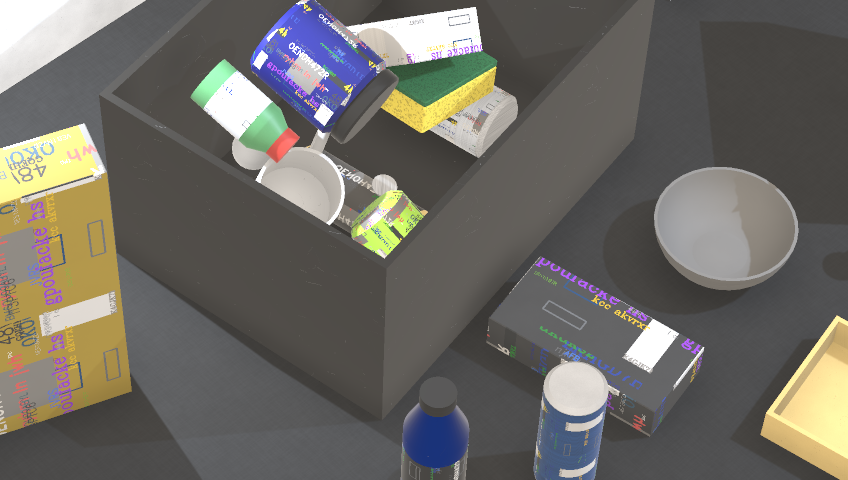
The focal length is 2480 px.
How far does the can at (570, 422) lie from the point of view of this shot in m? Around 2.02 m.
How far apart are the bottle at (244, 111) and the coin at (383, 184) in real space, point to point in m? Roughly 0.18 m.
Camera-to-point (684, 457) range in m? Depth: 2.14 m.
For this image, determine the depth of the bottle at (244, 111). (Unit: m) It's 2.12 m away.
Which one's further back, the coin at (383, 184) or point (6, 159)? The coin at (383, 184) sits farther back.
